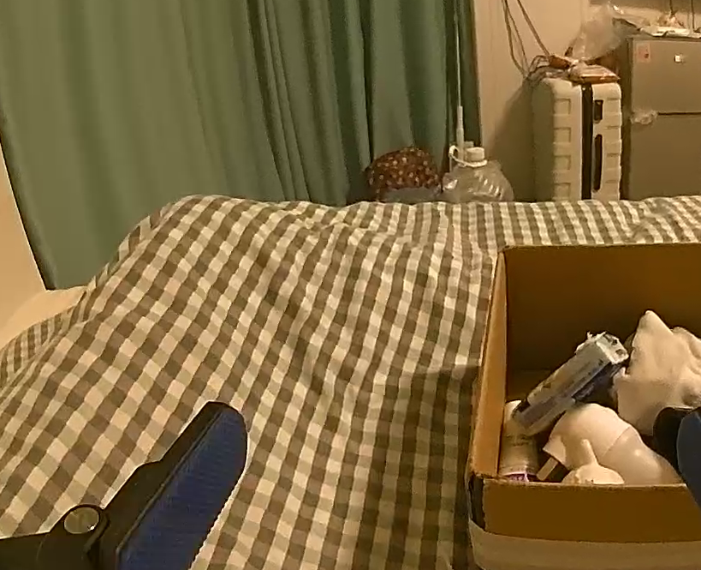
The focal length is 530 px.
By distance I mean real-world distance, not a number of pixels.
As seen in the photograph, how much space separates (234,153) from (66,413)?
171.6cm

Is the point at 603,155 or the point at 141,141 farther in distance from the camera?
the point at 603,155

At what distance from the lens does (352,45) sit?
2.139m

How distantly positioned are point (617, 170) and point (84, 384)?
1.941m

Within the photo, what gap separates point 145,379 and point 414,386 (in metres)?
0.187

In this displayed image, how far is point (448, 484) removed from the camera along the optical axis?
1.029 ft

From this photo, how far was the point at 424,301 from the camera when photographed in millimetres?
414

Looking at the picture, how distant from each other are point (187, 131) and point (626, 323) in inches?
53.63

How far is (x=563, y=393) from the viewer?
288 millimetres

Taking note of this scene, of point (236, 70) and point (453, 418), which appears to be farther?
point (236, 70)

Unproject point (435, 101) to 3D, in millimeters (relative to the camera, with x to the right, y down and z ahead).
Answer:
(362, -822, 2242)

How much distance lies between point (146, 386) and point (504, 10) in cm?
217.6

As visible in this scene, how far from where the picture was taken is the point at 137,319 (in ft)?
1.054

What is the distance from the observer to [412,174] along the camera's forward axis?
2242mm

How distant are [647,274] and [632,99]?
171.8cm

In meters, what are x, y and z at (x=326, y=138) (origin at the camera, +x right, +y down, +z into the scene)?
(-0.122, -0.656, 2.326)

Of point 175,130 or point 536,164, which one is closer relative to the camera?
point 175,130

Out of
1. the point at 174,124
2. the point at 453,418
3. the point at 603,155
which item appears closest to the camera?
the point at 453,418

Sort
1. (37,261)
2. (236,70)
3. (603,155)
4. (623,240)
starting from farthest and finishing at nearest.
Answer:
(236,70), (603,155), (37,261), (623,240)

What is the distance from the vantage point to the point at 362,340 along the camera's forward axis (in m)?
0.390

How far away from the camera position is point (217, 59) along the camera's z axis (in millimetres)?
1701

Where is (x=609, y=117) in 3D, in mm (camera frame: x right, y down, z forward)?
(919, -610, 1661)

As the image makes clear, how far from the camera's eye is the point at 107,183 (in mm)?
1054
